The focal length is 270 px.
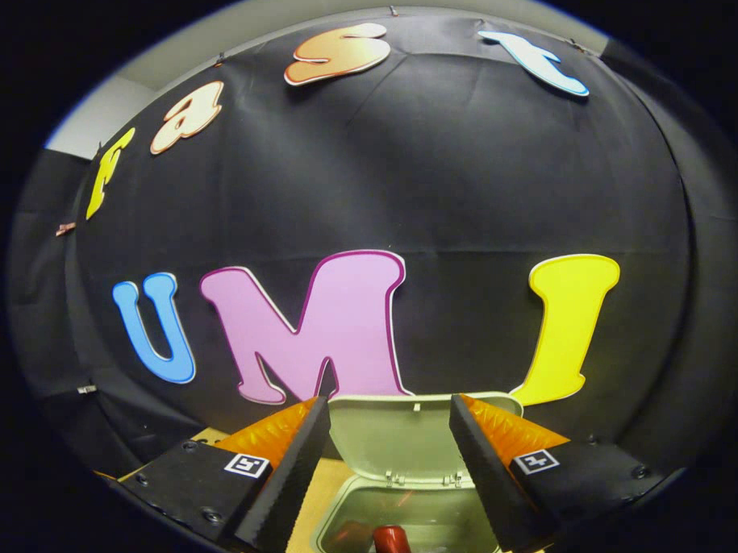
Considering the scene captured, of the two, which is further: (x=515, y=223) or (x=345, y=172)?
(x=345, y=172)

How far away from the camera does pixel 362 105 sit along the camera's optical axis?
30.8 cm

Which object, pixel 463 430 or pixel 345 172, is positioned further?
pixel 345 172

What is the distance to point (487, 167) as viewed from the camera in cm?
28.8

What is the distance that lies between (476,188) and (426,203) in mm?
70

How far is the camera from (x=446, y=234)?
314 mm

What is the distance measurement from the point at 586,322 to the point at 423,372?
0.274 metres

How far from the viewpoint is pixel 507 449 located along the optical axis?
0.069 meters

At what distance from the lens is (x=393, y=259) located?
0.330 meters

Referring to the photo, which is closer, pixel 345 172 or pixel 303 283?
pixel 345 172

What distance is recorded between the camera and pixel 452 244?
0.315m

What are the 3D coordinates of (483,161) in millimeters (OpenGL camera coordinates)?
(146, 174, -288)

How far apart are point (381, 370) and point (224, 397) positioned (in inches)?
15.55

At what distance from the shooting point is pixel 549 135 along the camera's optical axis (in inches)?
10.12

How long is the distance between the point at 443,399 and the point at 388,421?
60mm

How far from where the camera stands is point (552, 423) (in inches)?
14.09

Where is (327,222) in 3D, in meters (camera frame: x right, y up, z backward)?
(-0.057, 0.083, -0.342)

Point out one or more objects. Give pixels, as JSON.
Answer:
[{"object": "pop can", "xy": [391, 539]}]
